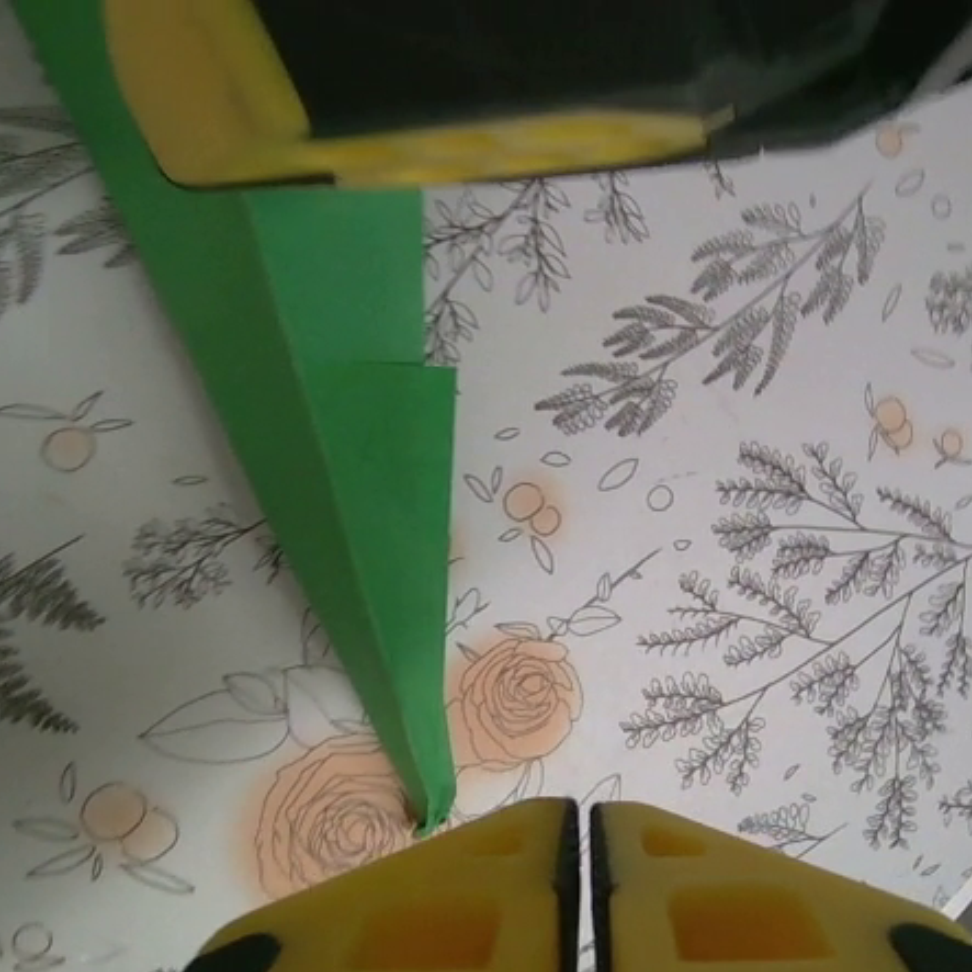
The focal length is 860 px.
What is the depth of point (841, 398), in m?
0.21
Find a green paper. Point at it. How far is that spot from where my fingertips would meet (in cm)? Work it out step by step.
Where the fingertips would meet: at (585, 838), depth ≈ 9.4 cm
Green paper: at (290, 292), depth ≈ 16.0 cm
Forward = object depth - fingertip depth = 16.0 - 9.4 = 6.6 cm
Right of the fingertips ≈ -5.4 cm
Down from the fingertips ≈ -7.8 cm
Distance = √(forward² + right² + down²) = √(6.6² + (-5.4)² + (-7.8)²) = 11.6 cm
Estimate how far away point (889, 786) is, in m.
0.21
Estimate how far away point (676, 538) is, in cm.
19.6
